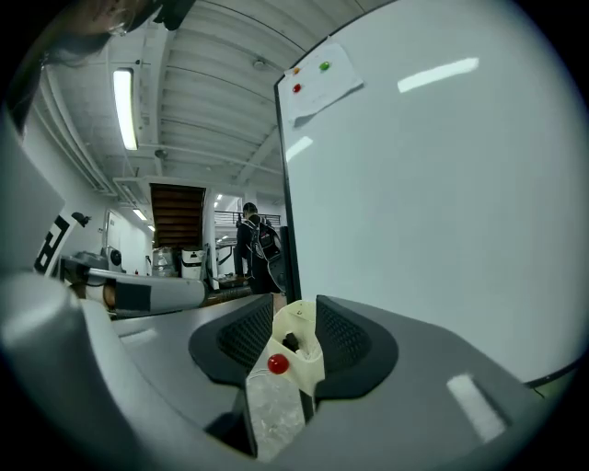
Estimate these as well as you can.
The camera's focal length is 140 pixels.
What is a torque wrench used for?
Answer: It is used to tighten a bolt or nut to a specific torque.
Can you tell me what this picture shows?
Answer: A fisheye view from a gripper shows its jaws around a pale object with a red spot, next to a large whiteboard in an industrial-looking room where a person in dark clothes stands in the background.
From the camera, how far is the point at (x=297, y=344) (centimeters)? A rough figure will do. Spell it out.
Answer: eighteen centimetres
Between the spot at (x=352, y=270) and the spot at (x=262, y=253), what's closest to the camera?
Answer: the spot at (x=352, y=270)
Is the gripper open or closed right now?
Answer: It looks mostly closed, with its jaws brought in around a pale object.
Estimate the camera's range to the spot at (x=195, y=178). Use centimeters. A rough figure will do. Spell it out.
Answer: two hundred thirty-one centimetres
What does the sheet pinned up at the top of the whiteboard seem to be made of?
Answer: It looks like it's made of paper.
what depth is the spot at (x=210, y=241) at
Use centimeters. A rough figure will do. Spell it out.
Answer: two hundred fifty-six centimetres
